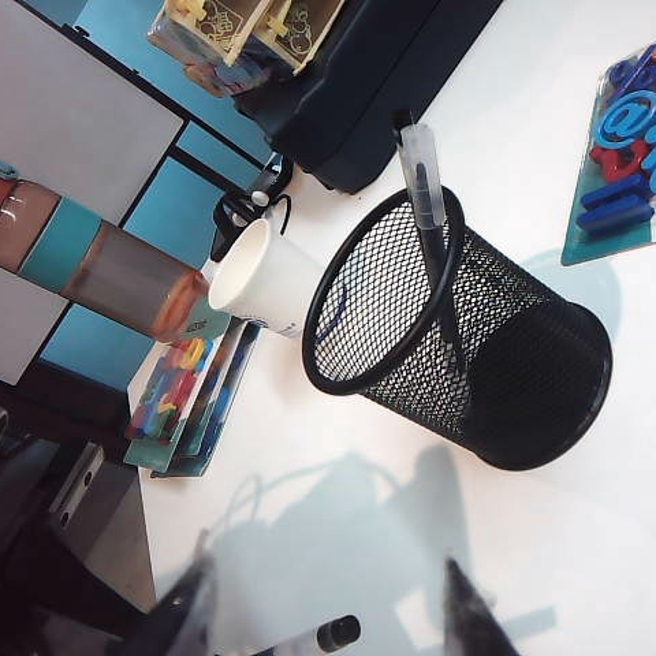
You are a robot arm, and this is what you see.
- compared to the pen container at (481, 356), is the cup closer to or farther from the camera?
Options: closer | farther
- farther
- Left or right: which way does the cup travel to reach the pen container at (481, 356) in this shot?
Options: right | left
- right
